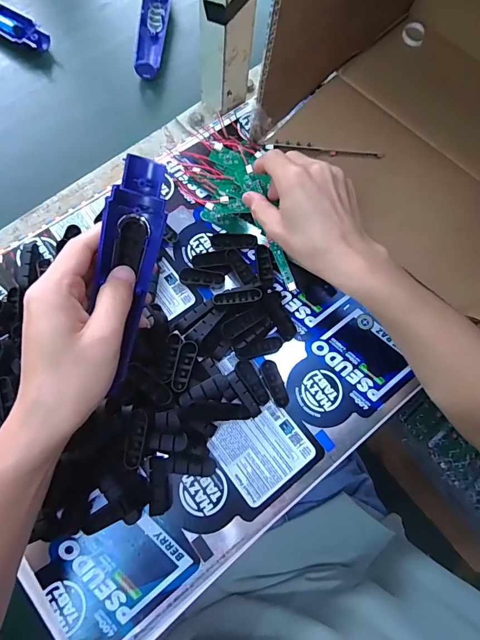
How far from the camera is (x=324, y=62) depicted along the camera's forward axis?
446 mm

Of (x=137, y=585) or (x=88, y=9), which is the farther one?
(x=88, y=9)

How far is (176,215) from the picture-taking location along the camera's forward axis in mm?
421

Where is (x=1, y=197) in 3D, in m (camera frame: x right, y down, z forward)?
(-0.287, -0.148, 0.453)

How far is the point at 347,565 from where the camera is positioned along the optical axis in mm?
439

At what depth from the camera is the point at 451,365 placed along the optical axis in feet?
1.004

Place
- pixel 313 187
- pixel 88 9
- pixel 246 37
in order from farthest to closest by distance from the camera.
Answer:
pixel 88 9
pixel 246 37
pixel 313 187

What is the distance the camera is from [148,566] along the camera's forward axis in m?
0.326

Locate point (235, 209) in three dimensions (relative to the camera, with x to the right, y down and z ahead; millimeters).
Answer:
(-4, -118, 402)

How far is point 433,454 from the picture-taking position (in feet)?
2.162

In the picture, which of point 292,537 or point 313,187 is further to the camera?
point 292,537

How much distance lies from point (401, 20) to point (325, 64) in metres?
0.190

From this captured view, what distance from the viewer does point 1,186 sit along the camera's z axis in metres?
0.452

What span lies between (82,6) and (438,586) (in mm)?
806

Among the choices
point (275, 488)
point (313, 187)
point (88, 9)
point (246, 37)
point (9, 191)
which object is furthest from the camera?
point (88, 9)

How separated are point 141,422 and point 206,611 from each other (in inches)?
11.36

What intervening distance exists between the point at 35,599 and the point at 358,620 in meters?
0.285

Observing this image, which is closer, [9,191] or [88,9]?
[9,191]

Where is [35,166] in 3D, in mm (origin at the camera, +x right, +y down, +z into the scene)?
(-250, -188, 459)

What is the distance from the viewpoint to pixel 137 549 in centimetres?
33.0

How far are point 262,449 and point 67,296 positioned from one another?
0.225 m

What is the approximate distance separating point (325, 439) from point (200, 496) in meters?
0.128

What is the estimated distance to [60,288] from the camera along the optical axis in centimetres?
23.0
